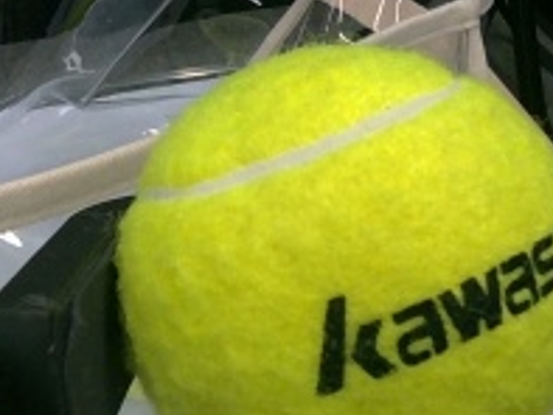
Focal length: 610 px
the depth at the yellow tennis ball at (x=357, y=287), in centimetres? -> 6.7 centimetres
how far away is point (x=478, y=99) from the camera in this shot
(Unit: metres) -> 0.077 metres
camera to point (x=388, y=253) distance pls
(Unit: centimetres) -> 6.7 centimetres
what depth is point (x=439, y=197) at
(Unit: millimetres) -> 68 millimetres
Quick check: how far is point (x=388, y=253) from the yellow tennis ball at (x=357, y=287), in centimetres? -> 0.5 centimetres
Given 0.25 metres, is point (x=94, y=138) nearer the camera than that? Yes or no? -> No
